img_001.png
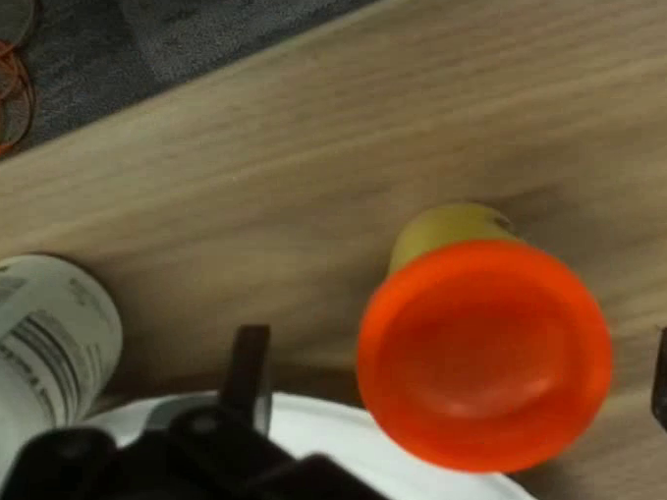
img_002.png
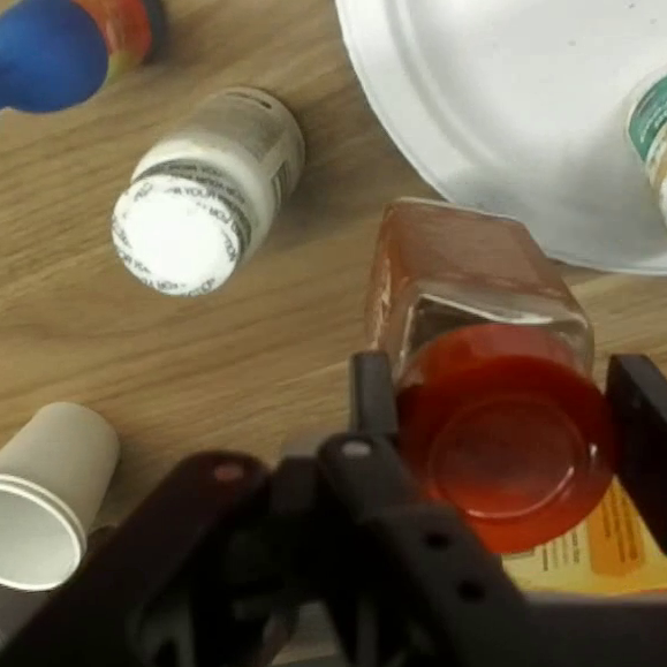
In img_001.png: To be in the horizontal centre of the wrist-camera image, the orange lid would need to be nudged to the left.
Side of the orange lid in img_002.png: right.
